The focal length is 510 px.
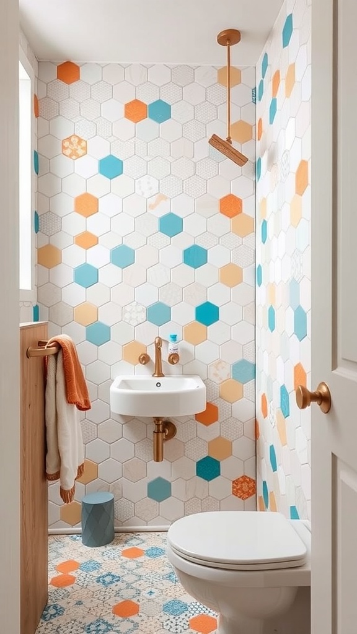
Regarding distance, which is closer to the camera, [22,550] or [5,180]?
[5,180]

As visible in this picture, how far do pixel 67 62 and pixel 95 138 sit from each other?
42cm

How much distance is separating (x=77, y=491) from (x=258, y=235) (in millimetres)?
1662

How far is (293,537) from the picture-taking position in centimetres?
159

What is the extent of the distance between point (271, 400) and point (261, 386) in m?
0.22

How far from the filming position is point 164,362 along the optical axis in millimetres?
2746

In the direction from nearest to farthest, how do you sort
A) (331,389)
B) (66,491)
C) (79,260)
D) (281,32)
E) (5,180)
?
(5,180) → (331,389) → (66,491) → (281,32) → (79,260)

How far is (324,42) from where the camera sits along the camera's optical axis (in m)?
1.03

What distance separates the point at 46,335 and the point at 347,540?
4.70ft

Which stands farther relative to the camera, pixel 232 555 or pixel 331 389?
pixel 232 555

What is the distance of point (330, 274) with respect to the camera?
1.00m

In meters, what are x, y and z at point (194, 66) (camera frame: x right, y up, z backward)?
(0.09, 1.34, -2.72)

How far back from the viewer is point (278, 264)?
225 cm

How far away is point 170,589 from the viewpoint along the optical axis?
2.14 metres

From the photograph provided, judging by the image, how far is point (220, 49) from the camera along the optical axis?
255 centimetres

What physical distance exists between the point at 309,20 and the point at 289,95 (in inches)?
12.3

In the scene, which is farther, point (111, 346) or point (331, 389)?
point (111, 346)

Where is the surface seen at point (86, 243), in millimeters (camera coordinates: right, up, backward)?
(-490, 395, -2719)

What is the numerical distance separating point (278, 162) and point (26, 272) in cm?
133

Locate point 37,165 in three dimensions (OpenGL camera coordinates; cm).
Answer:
(-74, 80, -267)

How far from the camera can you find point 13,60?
0.62 metres

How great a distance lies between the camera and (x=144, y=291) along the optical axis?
2.73 meters

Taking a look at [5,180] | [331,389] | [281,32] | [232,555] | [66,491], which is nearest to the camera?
[5,180]
